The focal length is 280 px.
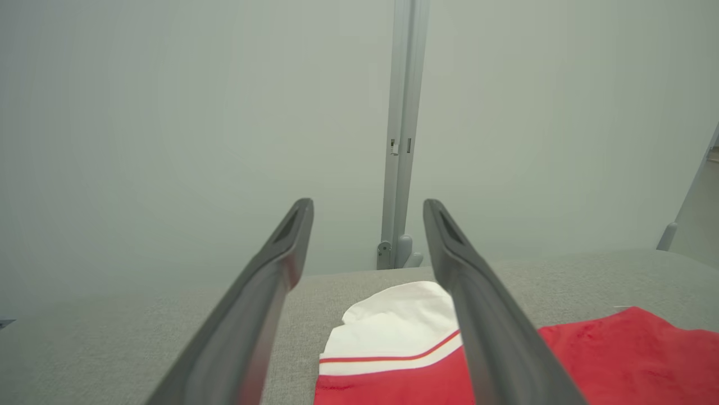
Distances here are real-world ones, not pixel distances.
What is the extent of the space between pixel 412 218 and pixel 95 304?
613mm

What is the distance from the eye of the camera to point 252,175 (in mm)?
588

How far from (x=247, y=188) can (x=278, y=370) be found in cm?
43.1

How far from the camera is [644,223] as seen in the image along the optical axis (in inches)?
33.13

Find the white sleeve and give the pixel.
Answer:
(393, 326)

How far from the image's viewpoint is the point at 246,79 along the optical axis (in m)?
0.520

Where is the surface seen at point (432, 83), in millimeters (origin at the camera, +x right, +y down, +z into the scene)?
(157, -240, 592)

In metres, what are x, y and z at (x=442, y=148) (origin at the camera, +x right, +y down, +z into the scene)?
(0.197, -0.107, 0.652)

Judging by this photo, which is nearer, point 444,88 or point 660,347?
point 660,347

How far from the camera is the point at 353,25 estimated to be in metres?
0.516

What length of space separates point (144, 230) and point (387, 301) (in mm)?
590

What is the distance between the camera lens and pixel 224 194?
594 millimetres

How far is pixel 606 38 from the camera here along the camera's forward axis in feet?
1.996

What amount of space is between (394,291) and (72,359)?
1.078 feet

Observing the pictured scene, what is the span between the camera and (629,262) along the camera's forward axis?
438mm

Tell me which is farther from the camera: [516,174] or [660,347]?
[516,174]

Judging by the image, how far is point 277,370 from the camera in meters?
0.244

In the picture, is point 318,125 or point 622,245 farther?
point 622,245
